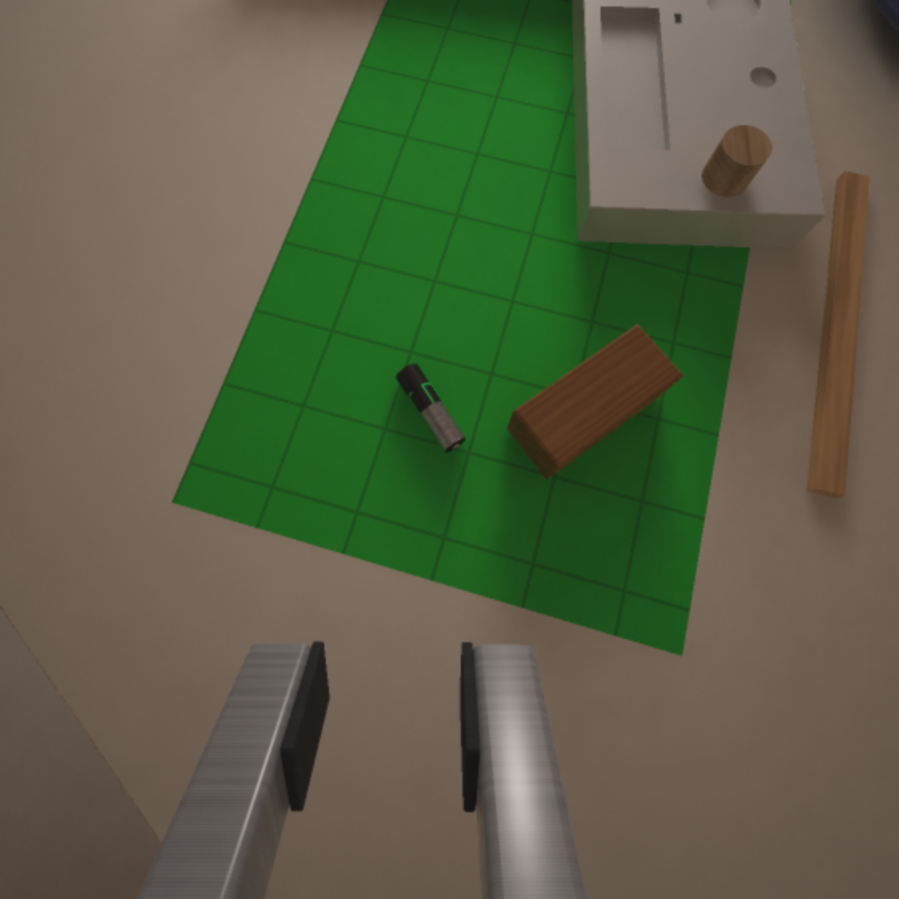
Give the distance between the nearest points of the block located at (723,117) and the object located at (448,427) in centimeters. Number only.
12.7
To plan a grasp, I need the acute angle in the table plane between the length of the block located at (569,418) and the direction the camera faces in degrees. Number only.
54
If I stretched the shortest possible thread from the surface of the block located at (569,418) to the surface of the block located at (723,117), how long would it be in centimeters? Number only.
7.1
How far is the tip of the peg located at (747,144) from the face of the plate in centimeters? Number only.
2.2
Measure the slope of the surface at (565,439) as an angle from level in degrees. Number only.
0
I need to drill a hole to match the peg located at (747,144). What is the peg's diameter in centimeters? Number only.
2.6
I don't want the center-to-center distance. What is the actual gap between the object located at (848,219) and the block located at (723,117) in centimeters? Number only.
2.3
